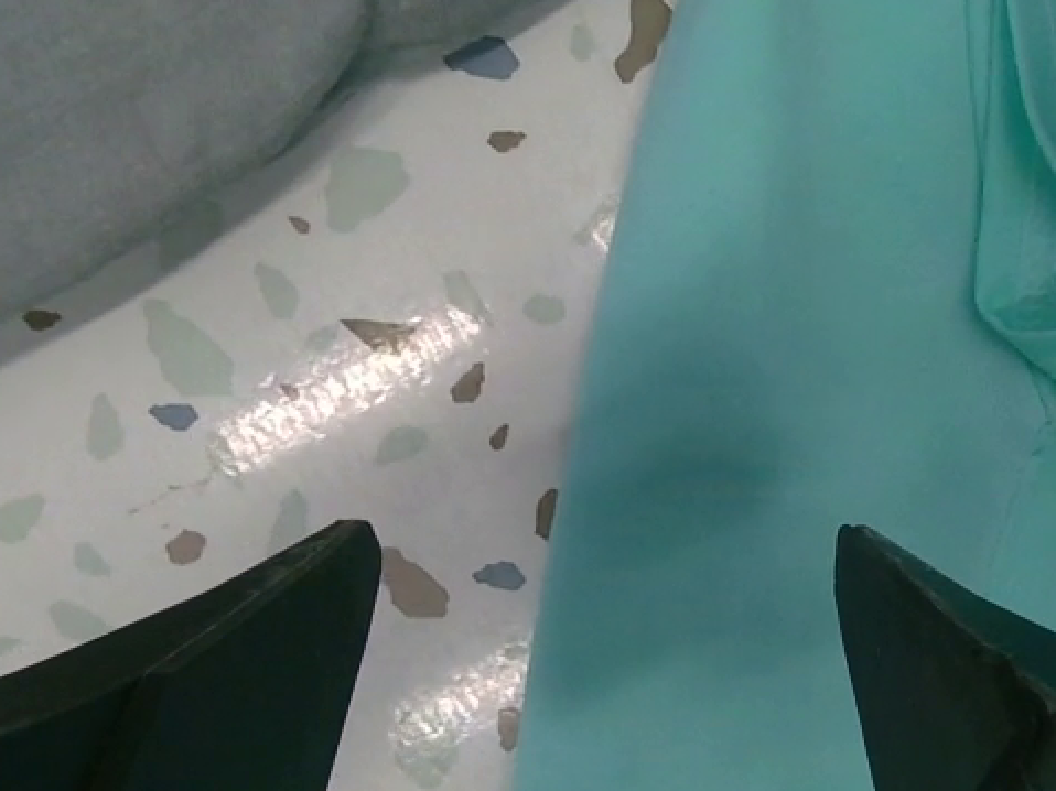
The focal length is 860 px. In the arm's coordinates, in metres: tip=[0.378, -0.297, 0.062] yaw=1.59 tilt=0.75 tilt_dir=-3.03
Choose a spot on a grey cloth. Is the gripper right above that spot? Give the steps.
Grey cloth: pixel (144, 23)
Going straight down, the gripper lands at: (629, 487)
Error right in the picture ≈ -0.094 m
Error up in the picture ≈ 0.096 m
Picture right, in the arm's axes = (cos(yaw), sin(yaw)) = (cos(1.59), sin(1.59)) = (-0.019, 1.000)
Picture up, in the arm's axes = (-sin(yaw), cos(yaw)) = (-1.000, -0.019)
Move = error right × picture right + error up × picture up = -0.094 × (-0.019, 1.000) + 0.096 × (-1.000, -0.019) = (-0.094, -0.096) m
Goal = tip + move = (0.378, -0.297) + (-0.094, -0.096) = (0.284, -0.393) m
Length of the move = √((-0.094)² + (-0.096)²) = 0.134 m
Lined up (within 0.02 m)? 0.134 ≥ 0.02, so no
